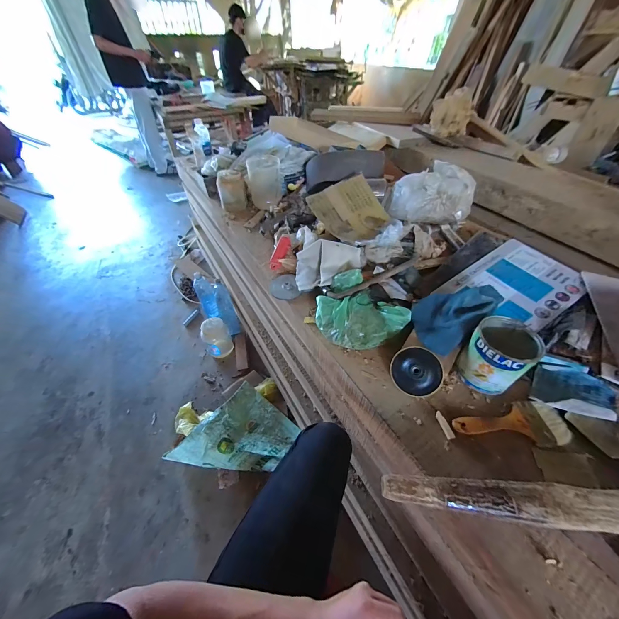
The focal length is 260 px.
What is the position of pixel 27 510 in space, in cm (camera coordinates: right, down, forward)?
(-97.8, 69.7, 90.5)

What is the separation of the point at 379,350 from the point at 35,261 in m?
2.784

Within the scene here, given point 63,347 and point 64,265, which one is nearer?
point 63,347

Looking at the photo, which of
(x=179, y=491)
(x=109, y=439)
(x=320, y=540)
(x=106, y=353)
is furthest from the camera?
(x=106, y=353)

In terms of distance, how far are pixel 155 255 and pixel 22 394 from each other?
1.098m

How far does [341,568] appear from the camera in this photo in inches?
32.03

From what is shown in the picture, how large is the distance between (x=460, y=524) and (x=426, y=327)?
0.314 m

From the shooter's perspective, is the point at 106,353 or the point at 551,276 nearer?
the point at 551,276

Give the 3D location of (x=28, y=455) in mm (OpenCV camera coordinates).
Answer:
(-1093, 568, 1014)

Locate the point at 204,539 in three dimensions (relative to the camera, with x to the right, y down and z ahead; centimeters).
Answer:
(-33.7, 74.1, 83.9)

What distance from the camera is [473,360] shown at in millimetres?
472

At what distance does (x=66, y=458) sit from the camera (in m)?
1.002

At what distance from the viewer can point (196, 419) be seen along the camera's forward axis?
1103 mm

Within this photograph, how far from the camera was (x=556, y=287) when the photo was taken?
1.926 ft

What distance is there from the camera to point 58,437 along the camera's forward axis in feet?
3.469

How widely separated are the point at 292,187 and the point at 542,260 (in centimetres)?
82.0

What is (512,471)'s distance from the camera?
0.408 metres

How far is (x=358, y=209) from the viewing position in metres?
0.837

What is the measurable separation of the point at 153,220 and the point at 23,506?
212.9 cm

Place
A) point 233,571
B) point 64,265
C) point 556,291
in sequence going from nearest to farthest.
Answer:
point 233,571 < point 556,291 < point 64,265

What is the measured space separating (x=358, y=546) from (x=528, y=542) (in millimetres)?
687

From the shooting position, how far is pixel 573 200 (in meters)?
0.833

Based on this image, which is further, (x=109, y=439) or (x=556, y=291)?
(x=109, y=439)
